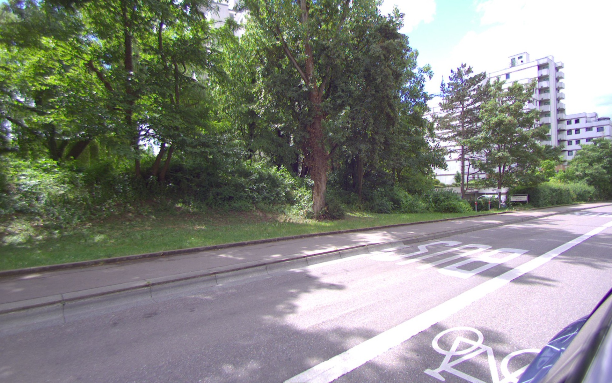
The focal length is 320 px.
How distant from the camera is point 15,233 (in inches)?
331

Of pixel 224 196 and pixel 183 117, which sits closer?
pixel 183 117

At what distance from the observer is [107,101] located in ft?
30.7

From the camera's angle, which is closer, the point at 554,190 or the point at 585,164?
the point at 554,190

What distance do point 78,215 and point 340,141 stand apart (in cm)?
1025

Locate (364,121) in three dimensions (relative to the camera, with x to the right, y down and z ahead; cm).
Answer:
(265, -267, 1332)

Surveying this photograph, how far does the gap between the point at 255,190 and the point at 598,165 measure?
42404 millimetres

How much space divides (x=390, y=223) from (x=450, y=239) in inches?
107

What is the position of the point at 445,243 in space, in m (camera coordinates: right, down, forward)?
(4.04, 1.49, 8.90)

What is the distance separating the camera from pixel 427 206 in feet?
70.4

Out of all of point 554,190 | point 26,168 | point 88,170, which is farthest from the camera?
point 554,190

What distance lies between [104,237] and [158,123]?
3.88 meters

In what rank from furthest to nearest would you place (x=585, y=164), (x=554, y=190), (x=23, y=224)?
(x=585, y=164) → (x=554, y=190) → (x=23, y=224)

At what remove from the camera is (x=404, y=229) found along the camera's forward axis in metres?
11.0

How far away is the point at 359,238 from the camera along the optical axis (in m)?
8.63

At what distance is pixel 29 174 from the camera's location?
10391 millimetres

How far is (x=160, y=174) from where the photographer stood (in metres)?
13.8

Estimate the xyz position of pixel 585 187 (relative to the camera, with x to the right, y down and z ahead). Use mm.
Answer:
(30975, -67, 34541)

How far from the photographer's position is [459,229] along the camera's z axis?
434 inches

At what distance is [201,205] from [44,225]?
16.1 feet

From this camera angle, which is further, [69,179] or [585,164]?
[585,164]

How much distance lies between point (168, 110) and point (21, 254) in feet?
21.0

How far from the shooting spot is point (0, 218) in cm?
893
